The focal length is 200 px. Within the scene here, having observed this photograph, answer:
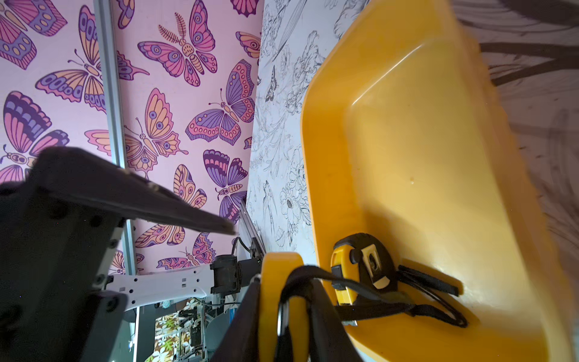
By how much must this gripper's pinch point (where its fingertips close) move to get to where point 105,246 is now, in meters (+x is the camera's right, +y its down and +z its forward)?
(-0.099, -0.015, 0.016)

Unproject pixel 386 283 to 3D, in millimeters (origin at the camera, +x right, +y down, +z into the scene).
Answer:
(96, 92, 190)

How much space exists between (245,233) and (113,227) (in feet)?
2.21

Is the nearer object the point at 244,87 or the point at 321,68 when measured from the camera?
the point at 321,68

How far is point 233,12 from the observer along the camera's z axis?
61.1 cm

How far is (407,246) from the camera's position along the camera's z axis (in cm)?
19.2

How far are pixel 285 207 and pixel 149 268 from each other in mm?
670

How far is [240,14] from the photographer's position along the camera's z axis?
618 millimetres

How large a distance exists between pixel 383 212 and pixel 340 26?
0.24 meters

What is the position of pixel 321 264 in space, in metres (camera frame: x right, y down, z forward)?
(0.038, 0.084, 0.210)

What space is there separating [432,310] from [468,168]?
11.0 centimetres

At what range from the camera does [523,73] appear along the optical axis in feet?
0.41

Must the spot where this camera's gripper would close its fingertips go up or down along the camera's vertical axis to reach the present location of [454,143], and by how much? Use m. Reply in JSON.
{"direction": "up", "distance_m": 0.075}

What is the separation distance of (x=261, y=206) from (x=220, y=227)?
527mm

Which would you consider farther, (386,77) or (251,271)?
(251,271)

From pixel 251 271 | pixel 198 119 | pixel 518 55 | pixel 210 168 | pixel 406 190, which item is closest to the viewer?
pixel 518 55

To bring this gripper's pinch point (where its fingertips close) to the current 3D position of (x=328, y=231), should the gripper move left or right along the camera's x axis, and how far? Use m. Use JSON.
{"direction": "right", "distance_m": 0.047}

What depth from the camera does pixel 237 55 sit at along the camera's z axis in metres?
0.65

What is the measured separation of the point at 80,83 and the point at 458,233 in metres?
0.81

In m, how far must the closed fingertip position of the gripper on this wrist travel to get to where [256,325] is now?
0.02

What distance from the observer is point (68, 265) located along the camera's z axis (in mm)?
93

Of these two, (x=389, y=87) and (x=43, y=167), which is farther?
(x=389, y=87)

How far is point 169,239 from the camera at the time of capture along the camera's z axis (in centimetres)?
77.6

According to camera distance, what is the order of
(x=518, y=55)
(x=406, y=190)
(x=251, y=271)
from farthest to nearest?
1. (x=251, y=271)
2. (x=406, y=190)
3. (x=518, y=55)

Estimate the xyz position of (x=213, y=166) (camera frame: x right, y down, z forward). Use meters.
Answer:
(-0.259, -0.036, 0.743)

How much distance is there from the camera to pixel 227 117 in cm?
70.3

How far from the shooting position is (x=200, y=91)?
2.125ft
